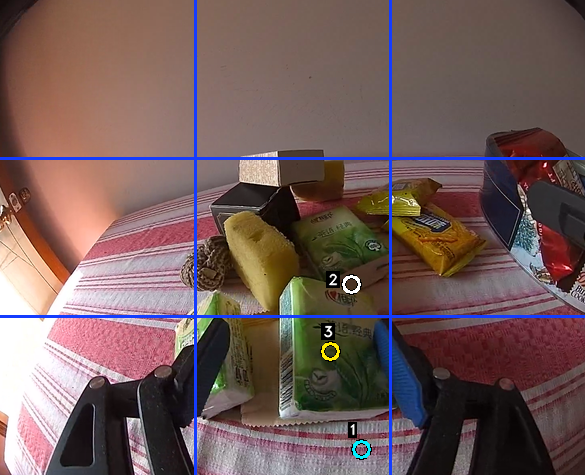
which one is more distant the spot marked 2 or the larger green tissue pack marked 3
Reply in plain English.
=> It would be the spot marked 2.
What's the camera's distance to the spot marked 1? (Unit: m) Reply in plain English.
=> 0.088 m from the camera.
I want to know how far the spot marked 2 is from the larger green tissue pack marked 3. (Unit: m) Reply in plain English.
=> Close to 0.072 m.
